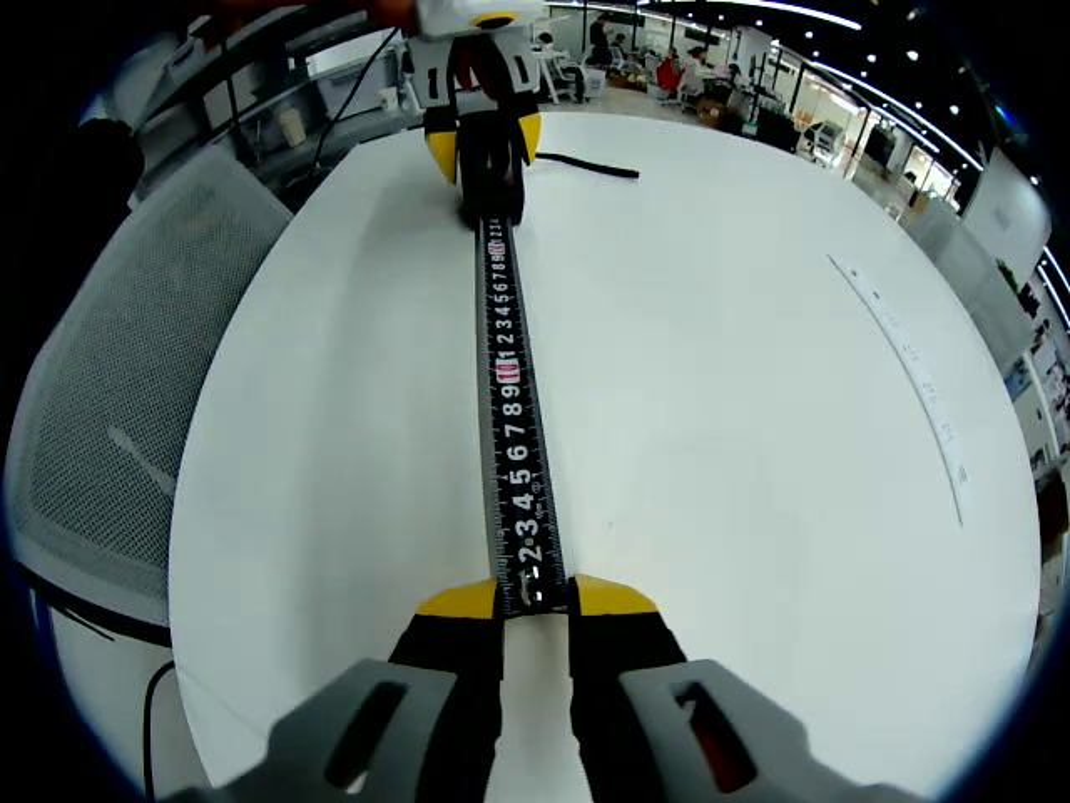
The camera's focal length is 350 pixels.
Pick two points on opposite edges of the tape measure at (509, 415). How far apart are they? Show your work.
True size ≈ 2.7 cm
Opposite edges: (479, 421), (539, 411)
Apparent size = √((539 - 479)² + (421 - 411)²) = 61 px
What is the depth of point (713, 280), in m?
0.214
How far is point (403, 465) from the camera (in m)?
0.151
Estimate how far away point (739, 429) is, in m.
0.159
